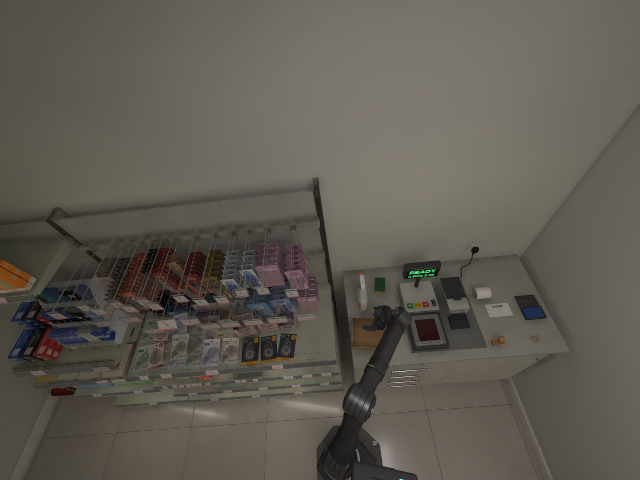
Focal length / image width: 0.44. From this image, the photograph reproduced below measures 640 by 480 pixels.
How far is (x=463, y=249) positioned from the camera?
182.9 centimetres

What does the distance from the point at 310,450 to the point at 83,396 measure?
5.282 feet

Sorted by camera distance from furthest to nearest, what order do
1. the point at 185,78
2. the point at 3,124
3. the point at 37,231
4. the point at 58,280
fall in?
1. the point at 58,280
2. the point at 37,231
3. the point at 3,124
4. the point at 185,78

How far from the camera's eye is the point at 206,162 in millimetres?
1223

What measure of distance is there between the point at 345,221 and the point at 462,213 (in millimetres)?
617

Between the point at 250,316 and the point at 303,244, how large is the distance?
0.568m

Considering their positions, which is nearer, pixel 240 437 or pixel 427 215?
pixel 427 215

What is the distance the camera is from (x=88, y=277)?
1.721 metres

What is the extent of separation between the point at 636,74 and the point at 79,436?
3905 millimetres

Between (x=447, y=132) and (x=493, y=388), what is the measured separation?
6.737 ft

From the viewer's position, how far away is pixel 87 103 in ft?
3.306

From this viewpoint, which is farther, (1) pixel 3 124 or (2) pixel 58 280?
(2) pixel 58 280

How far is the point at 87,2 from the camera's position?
0.795 m

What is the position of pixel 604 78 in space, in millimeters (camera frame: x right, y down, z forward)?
(988, -561, 1029)

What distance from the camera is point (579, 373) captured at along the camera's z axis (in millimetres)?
1537

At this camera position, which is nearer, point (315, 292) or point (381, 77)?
point (381, 77)

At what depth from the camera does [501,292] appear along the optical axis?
1756mm

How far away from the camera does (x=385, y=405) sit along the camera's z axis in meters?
2.252

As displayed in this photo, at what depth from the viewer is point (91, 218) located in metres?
1.336

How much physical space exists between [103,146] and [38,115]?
197 mm

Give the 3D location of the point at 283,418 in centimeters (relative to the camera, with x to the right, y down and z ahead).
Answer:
(-28.0, 136.8, 227.1)

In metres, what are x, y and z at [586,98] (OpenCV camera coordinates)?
(0.975, -0.518, 1.084)

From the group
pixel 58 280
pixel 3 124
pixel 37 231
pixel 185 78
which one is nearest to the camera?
pixel 185 78
